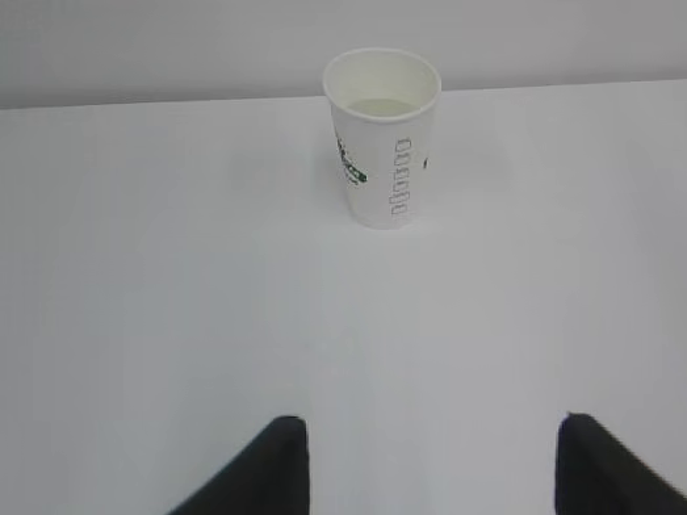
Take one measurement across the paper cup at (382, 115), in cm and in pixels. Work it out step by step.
Physical size ≈ 13.4 cm
Opposite edges: (382, 49), (382, 227)
Size in pixels = 227 - 49 = 178 px
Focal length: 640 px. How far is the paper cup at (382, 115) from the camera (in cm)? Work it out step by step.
Distance from the camera = focal length × physical size / size in pixels = 640 × 13.4 / 178 = 48.2 cm
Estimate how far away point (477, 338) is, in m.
0.454
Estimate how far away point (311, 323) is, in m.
0.458
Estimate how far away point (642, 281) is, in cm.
49.2
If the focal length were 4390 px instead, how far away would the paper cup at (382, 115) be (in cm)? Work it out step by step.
Distance from the camera = focal length × physical size / size in pixels = 4390 × 13.4 / 178 = 330.5 cm
